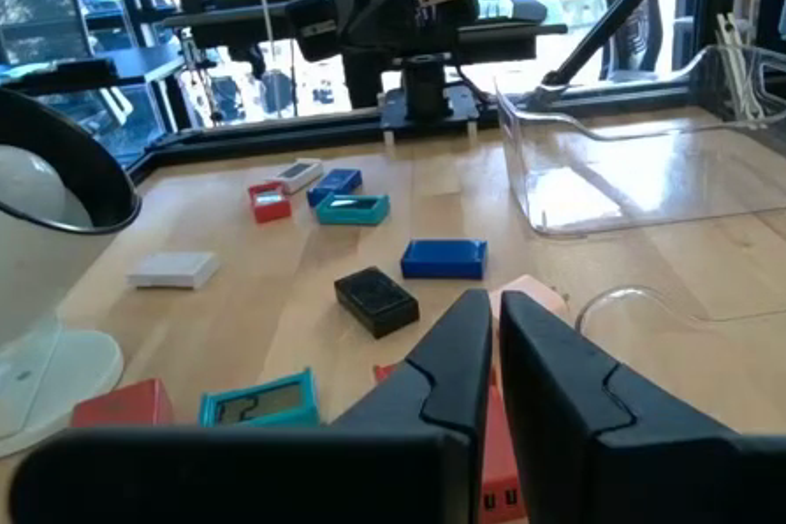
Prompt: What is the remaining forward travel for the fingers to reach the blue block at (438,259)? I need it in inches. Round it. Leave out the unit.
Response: 12

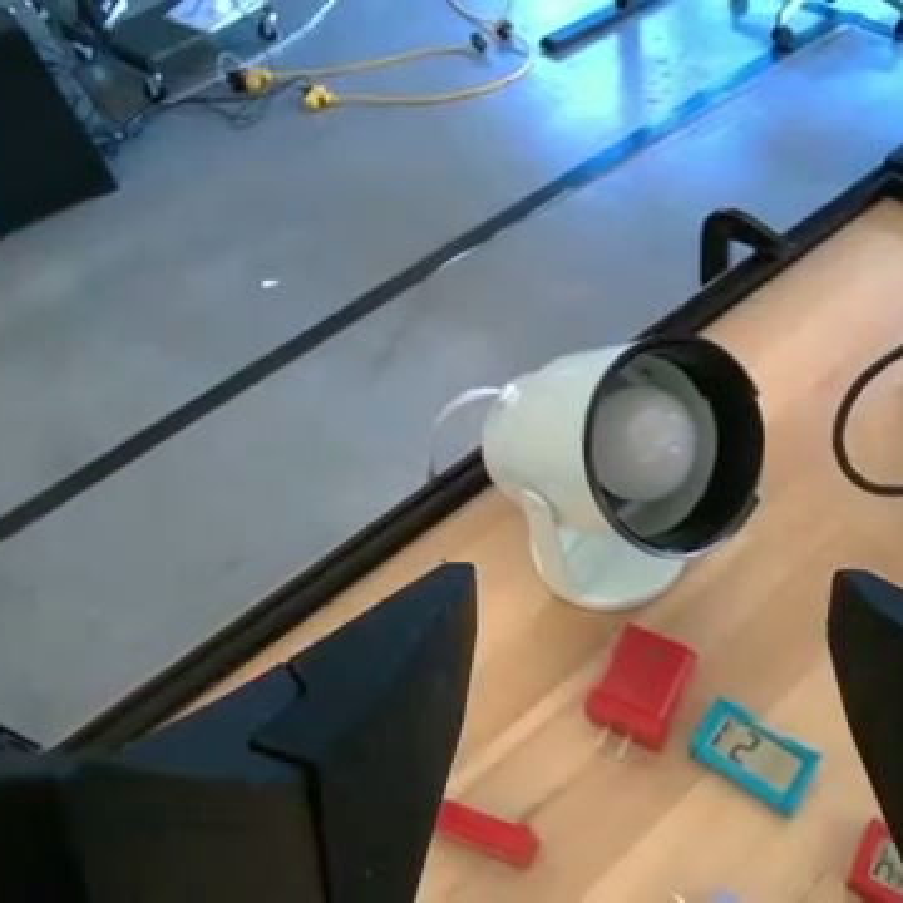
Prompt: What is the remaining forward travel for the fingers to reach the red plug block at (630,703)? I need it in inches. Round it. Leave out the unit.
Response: 11

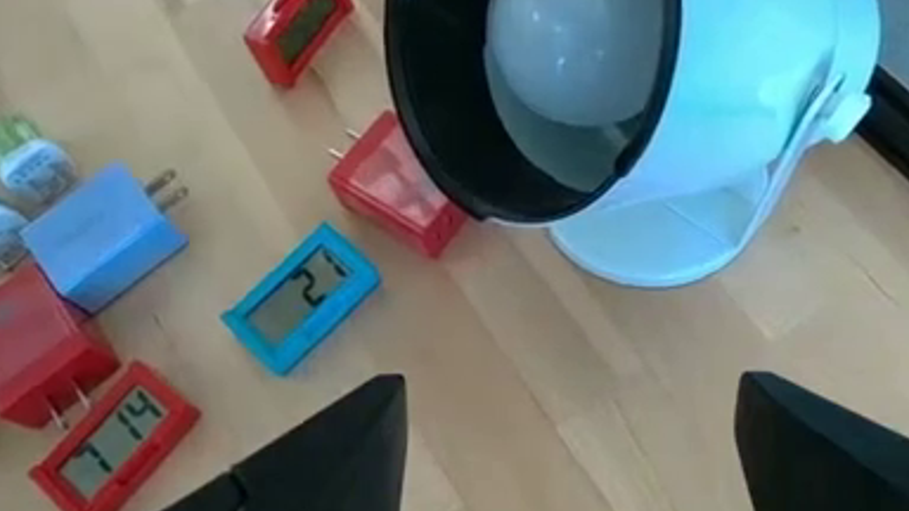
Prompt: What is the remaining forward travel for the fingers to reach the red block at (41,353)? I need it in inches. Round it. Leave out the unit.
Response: 8

